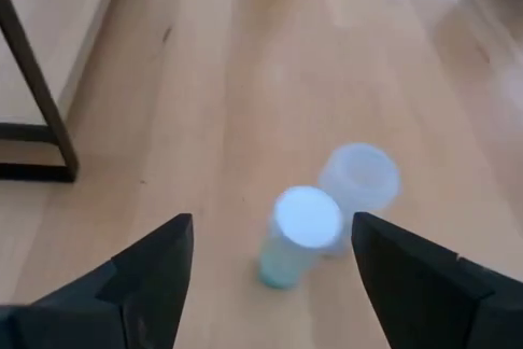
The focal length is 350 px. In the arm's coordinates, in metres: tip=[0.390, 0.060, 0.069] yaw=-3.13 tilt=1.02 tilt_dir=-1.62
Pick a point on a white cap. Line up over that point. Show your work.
White cap: at (307, 214)
Going straight down, the gripper lands at: (255, 304)
Error right in the image: about 0.013 m
Error up in the image: about 0.015 m
Image right, in the arm's axes = (cos(yaw), sin(yaw)) = (cos(-3.13), sin(-3.13)) = (-1.000, -0.012)
Image up, in the arm's axes = (-sin(yaw), cos(yaw)) = (0.012, -1.000)
Move = error right * image right + error up * image up = 0.013 * (-1.000, -0.012) + 0.015 * (0.012, -1.000) = (-0.013, -0.015) m
New position = tip + move = (0.390, 0.060) + (-0.013, -0.015) = (0.377, 0.045) m
Length of the move = sqrt((-0.013)^2 + (-0.015)^2) = 0.01985 m
Lined up before the move (within 0.02 m)? 0.01985 < 0.02, so yes
